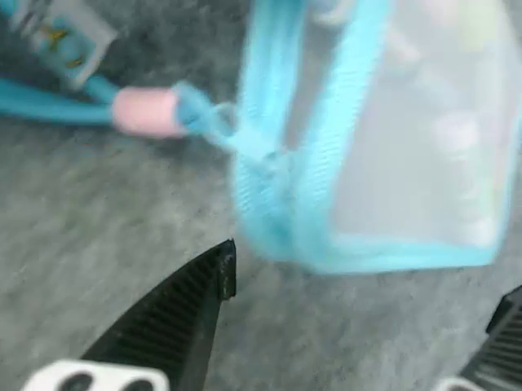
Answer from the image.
How much jaw opening does the pink bead require? 26 mm
What's the camera's distance to the pink bead? 144 mm
